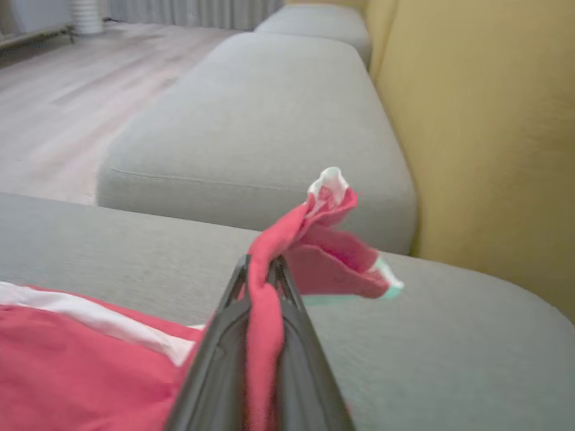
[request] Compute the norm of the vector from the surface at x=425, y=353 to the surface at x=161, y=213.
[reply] 40.9 centimeters
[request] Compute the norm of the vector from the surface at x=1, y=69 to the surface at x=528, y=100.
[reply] 278.9 centimeters
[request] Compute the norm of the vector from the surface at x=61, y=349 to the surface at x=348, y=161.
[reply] 46.0 centimeters
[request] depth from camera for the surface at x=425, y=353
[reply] 24.0 centimeters
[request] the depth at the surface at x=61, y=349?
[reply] 15.8 centimeters
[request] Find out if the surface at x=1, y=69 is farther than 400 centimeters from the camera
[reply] no
